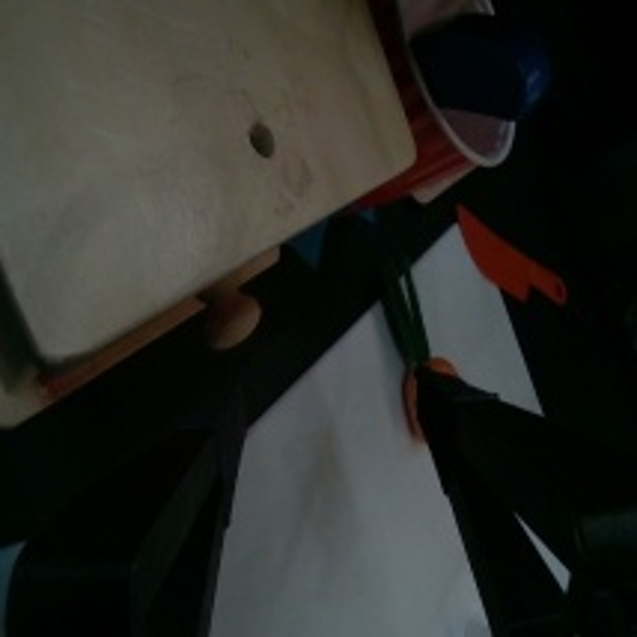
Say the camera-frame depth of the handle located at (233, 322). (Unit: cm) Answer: 16.8 centimetres
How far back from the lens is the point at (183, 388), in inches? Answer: 8.7 inches
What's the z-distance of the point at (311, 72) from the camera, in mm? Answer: 152 millimetres
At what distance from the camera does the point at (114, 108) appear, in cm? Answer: 10.7 centimetres
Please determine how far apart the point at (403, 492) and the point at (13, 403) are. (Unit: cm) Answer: 21.7 centimetres
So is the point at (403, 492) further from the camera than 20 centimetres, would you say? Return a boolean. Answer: true
